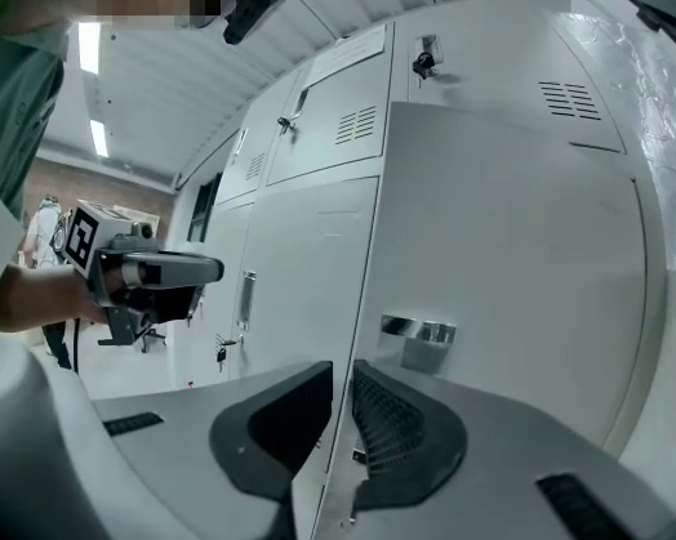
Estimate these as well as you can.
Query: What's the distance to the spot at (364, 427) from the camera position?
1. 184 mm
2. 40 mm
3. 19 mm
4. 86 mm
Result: 4
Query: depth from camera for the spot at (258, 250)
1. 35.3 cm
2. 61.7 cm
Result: 1
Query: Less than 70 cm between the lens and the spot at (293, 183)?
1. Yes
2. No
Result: 1
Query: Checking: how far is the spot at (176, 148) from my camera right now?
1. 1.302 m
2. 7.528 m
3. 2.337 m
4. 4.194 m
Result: 3
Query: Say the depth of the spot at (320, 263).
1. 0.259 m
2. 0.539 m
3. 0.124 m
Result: 1
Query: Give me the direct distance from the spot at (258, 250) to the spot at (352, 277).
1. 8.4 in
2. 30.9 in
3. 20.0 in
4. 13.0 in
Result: 1
